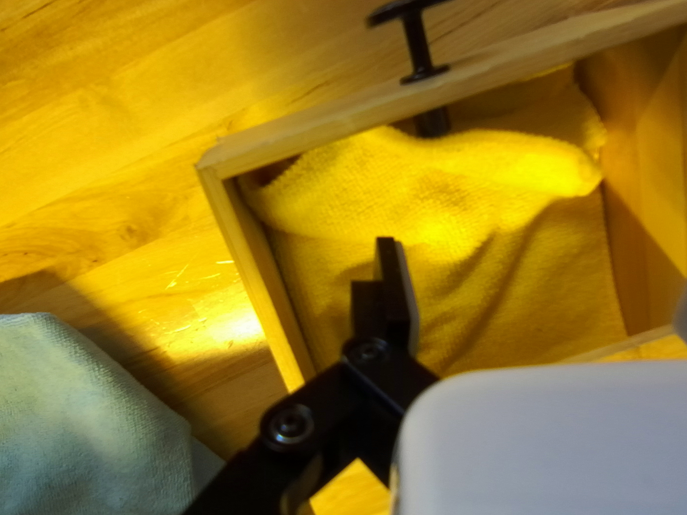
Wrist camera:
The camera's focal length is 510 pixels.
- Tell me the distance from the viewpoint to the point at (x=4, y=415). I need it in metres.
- 0.318 metres.
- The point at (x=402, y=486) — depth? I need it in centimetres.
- 6.7 centimetres.
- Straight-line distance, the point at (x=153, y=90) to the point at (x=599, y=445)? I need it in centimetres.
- 27.8 centimetres.
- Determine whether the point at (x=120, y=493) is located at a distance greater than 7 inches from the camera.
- Yes.
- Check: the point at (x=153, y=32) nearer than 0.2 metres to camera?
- No.
